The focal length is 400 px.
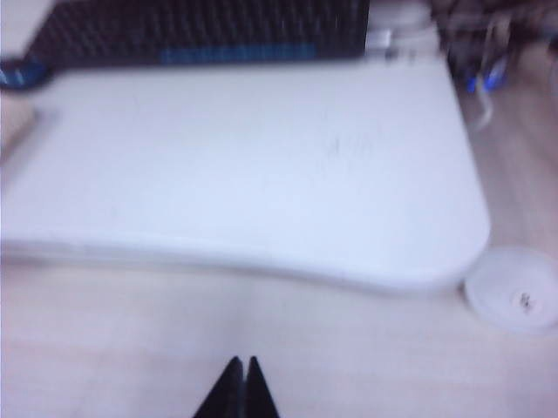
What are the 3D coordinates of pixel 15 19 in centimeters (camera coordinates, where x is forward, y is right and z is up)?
(64.6, -44.0, 30.9)

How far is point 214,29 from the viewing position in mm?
470

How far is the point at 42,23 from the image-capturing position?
532 millimetres

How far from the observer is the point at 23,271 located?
34.6 cm

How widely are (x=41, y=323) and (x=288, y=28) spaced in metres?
0.377

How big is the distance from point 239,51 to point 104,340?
316mm

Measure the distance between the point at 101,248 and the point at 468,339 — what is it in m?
0.255

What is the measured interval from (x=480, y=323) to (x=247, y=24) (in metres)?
0.395

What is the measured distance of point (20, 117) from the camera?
0.391 meters

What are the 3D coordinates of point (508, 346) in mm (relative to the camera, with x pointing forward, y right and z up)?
(232, 131, -81)

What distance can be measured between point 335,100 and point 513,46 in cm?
21.0

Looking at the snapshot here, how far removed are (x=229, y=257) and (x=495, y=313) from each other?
0.563ft

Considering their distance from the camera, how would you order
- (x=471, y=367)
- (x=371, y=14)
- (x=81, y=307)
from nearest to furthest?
(x=471, y=367) < (x=81, y=307) < (x=371, y=14)

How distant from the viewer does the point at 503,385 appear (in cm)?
21.8

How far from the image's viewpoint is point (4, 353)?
301 mm

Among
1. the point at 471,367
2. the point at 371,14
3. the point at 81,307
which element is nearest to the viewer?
the point at 471,367

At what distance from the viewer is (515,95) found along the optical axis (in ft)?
1.338

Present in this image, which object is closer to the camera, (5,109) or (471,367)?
(471,367)

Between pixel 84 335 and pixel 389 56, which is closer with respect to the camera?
pixel 84 335

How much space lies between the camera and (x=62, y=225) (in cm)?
31.1

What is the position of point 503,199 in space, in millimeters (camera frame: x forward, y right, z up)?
(311, 171, 6)

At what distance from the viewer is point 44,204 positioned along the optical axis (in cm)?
33.3

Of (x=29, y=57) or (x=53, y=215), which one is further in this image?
(x=29, y=57)
